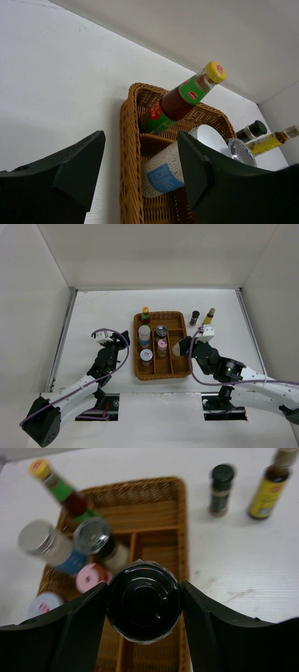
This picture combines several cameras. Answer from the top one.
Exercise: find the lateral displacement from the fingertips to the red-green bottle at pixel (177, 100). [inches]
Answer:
2.2in right
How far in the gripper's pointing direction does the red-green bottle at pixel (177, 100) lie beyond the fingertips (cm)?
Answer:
~11.9cm
